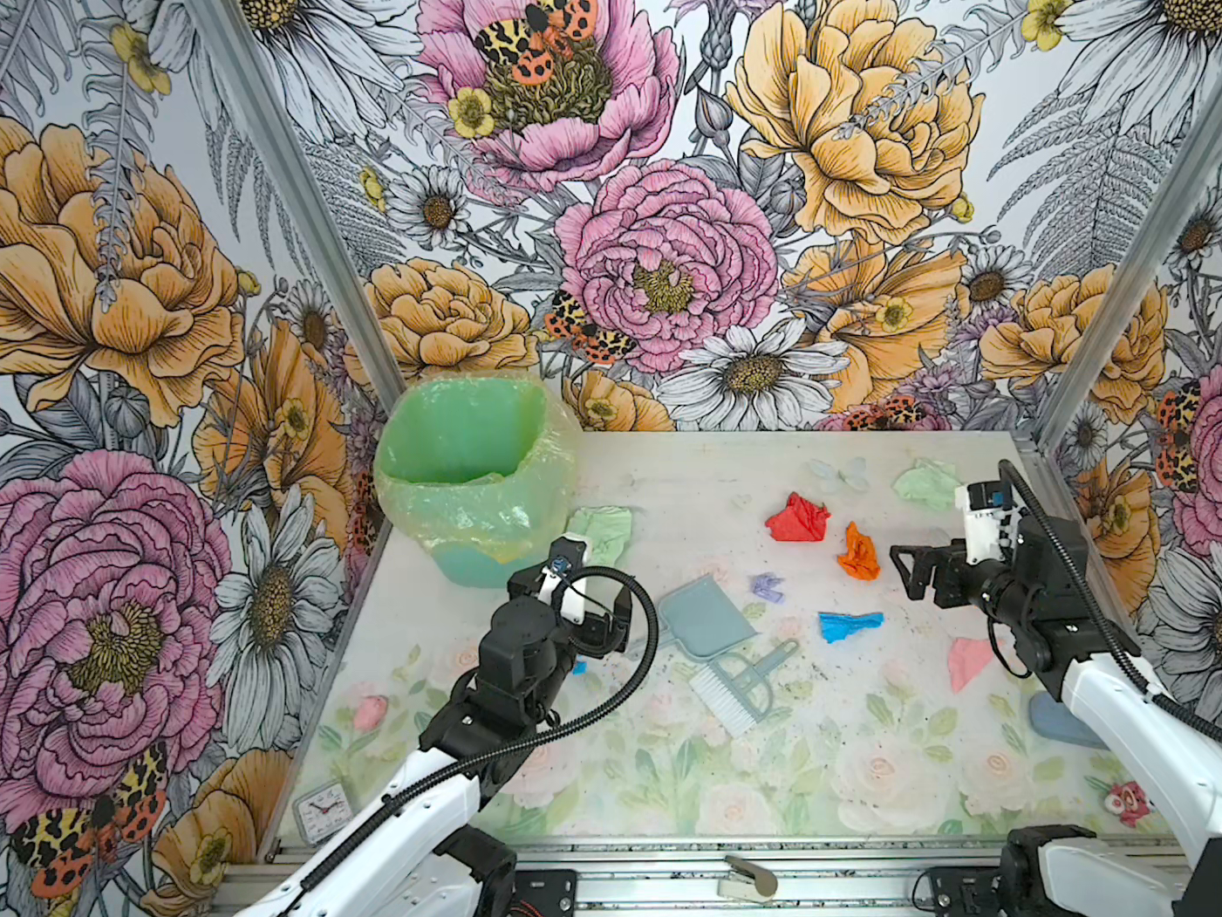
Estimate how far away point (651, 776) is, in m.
0.848
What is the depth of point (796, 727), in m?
0.889
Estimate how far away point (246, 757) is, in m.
0.803
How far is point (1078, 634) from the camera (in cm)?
60.5
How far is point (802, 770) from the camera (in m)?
0.855
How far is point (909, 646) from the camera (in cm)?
98.2
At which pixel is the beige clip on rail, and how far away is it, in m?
(752, 881), 0.754 m
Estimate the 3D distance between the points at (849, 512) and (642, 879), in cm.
63.3
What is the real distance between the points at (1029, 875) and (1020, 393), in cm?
83.1
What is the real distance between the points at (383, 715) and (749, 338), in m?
0.782
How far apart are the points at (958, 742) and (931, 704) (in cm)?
5.7
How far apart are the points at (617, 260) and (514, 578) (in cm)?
52.8
